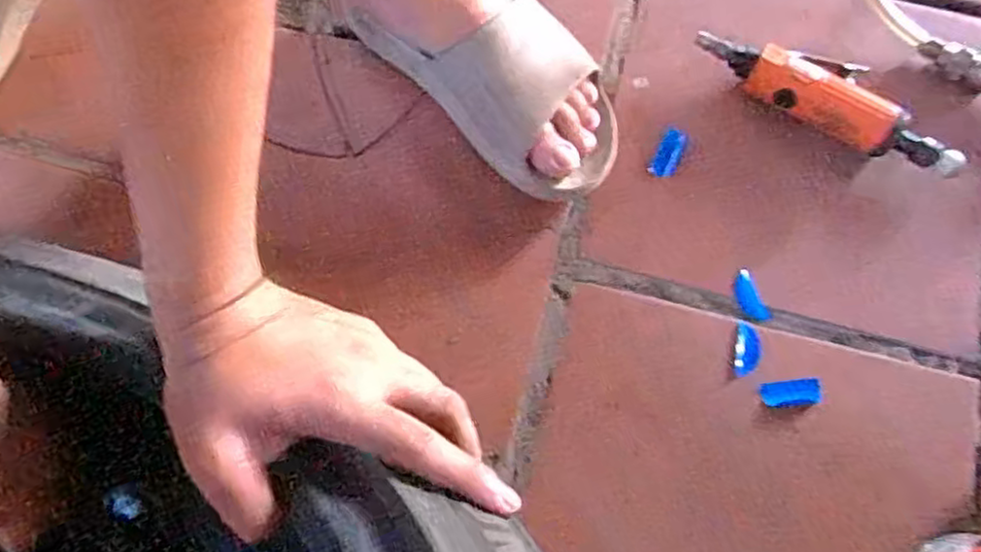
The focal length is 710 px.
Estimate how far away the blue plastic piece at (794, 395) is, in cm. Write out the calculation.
Endpoints: (759, 396), (822, 390)
Real size ≈ 4.5 cm
Size in the image = √((822 - 759)² + (396 - 390)²) = 63 px
Distance from the camera = focal length × real size / size in the image = 710 × 4.5 / 63 = 50.7 cm
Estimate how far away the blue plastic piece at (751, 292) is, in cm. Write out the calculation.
Endpoints: (738, 270), (764, 321)
Real size ≈ 4.4 cm
Size in the image = √((764 - 738)² + (321 - 270)²) = 57 px
Distance from the camera = focal length × real size / size in the image = 710 × 4.4 / 57 = 54.8 cm
